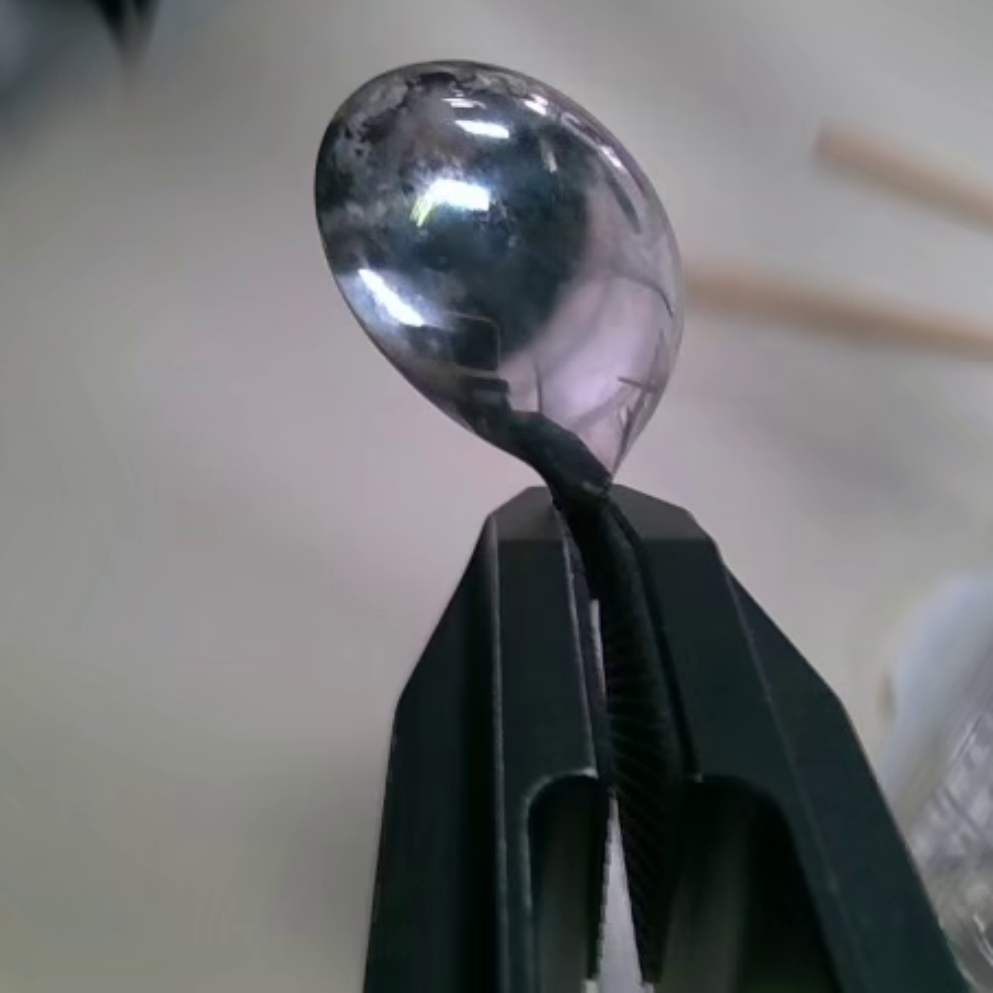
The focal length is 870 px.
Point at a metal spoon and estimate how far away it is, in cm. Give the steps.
Position in the image: (503, 253)
Edge pixels: (329, 125), (669, 373)
Apparent span = √((669 - 329)² + (373 - 125)²) = 421 px
True span ≈ 5.1 cm
Depth = focal length × true span / apparent span = 870 × 5.1 / 421 = 10.5 cm
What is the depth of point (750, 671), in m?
0.065
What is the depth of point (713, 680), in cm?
6.4
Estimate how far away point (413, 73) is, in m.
0.104
